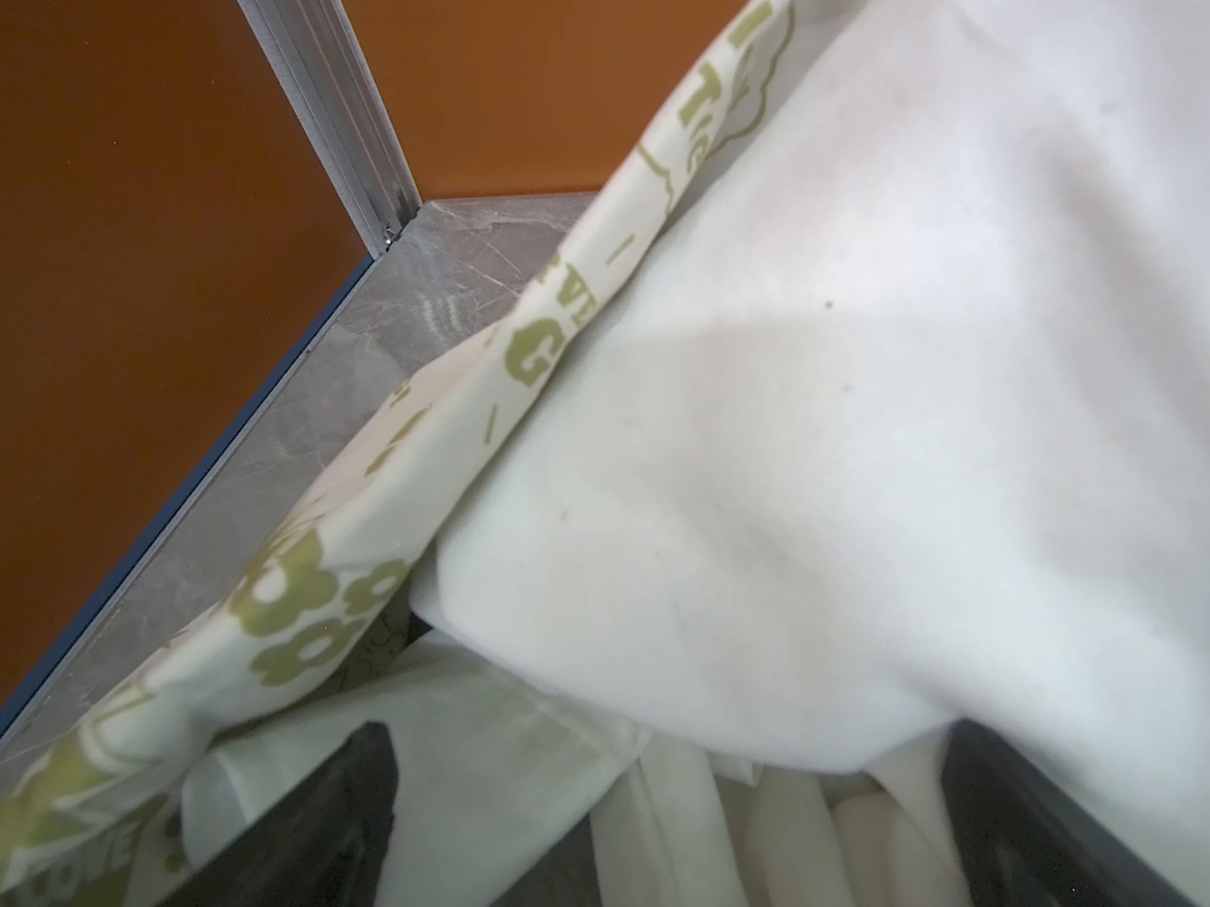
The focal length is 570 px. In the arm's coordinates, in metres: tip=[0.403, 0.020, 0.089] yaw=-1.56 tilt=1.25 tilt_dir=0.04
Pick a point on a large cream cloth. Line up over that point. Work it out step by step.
Large cream cloth: at (1018, 427)
Going straight down, the gripper lands at: (683, 800)
Gap right in the image: about 0.046 m
Gap up in the image: about 0.017 m
Image right, in the arm's axes = (cos(yaw), sin(yaw)) = (cos(-1.56), sin(-1.56)) = (0.011, -1.000)
Image up, in the arm's axes = (-sin(yaw), cos(yaw)) = (1.000, 0.011)
Move = gap right * image right + gap up * image up = 0.046 * (0.011, -1.000) + 0.017 * (1.000, 0.011) = (0.018, -0.046) m
New position = tip + move = (0.403, 0.020) + (0.018, -0.046) = (0.421, -0.026) m
Distance to move = sqrt(0.018^2 + (-0.046)^2) = 0.049 m
Lined up to begin with (within 0.02 m)? 0.049 >= 0.02, so no
